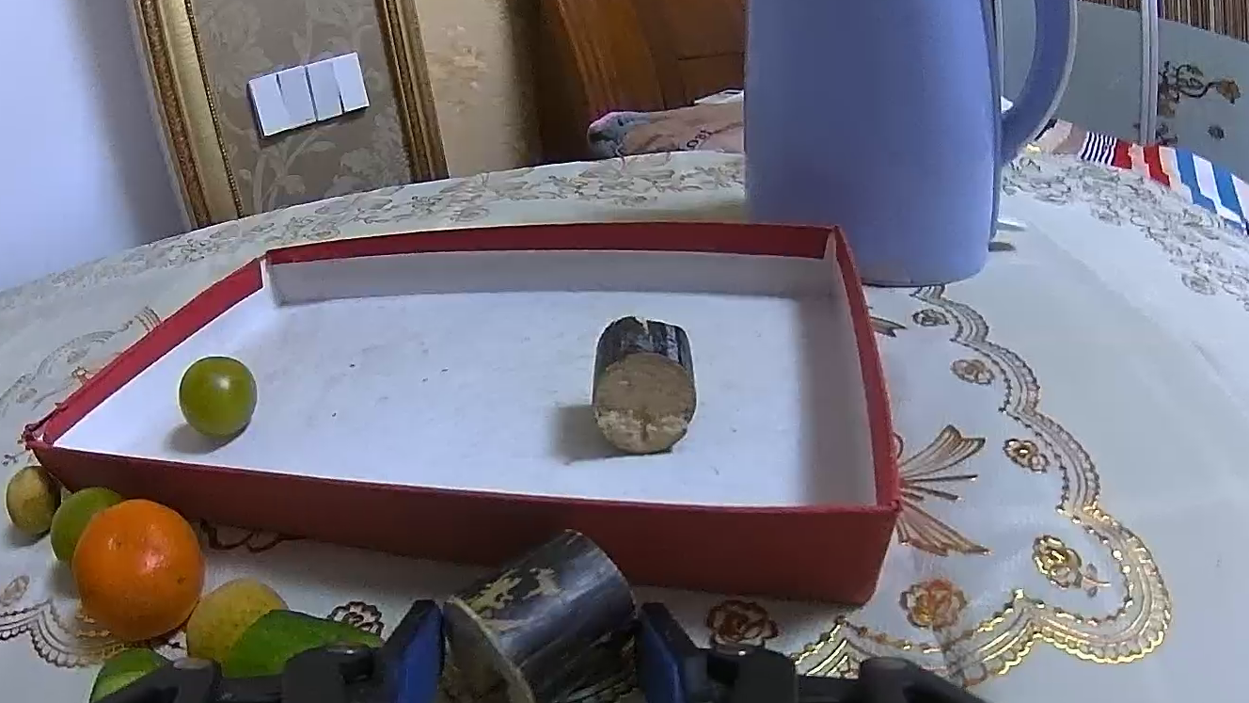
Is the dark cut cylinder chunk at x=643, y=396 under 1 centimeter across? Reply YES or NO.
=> NO.
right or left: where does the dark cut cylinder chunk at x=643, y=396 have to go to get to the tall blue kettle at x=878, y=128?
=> right
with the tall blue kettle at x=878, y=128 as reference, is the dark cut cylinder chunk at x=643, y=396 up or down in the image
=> down
